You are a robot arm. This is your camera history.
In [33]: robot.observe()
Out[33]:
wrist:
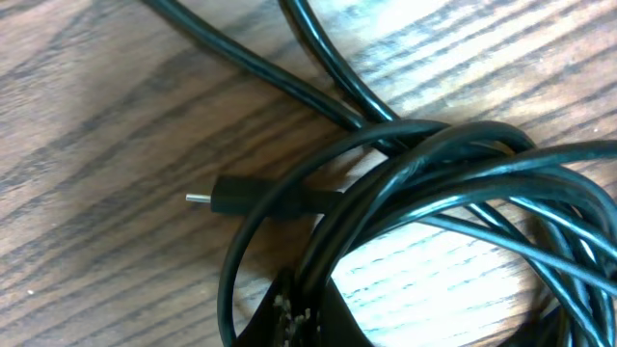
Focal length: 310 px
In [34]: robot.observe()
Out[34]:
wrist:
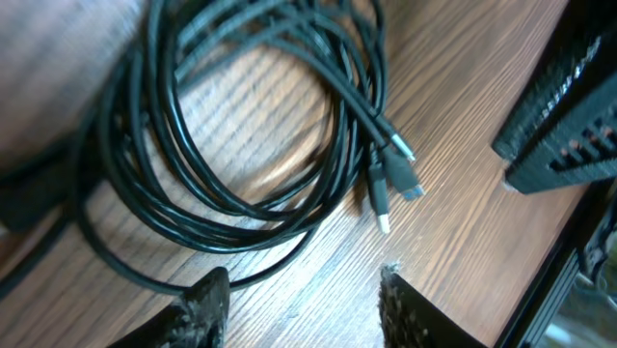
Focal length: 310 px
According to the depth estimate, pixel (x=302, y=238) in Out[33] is 9.5 cm from the camera.
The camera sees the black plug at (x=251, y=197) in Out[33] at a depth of 8.6 cm.
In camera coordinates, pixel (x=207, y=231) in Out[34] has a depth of 13.7 cm.
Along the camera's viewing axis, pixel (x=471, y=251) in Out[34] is 28.2 cm out.
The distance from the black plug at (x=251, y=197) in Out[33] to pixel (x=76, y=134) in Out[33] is 4.8 cm.
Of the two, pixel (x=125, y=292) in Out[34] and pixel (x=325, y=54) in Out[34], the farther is pixel (x=325, y=54) in Out[34].
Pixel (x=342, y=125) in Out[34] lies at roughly 16.2 cm from the camera.
